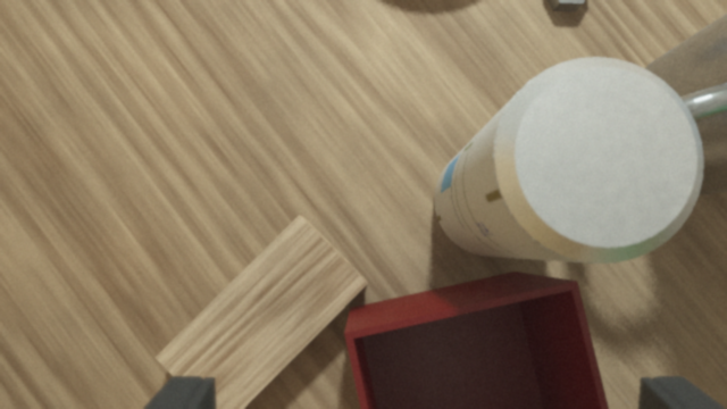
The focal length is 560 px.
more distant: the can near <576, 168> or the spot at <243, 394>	the spot at <243, 394>
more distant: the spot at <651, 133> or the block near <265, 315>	the block near <265, 315>
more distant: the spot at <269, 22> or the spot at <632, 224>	the spot at <269, 22>
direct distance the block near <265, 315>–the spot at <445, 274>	8.7 centimeters
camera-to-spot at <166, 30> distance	27.9 centimeters
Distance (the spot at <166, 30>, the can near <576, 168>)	22.1 centimeters
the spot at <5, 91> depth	27.7 centimeters
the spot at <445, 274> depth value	26.9 centimeters
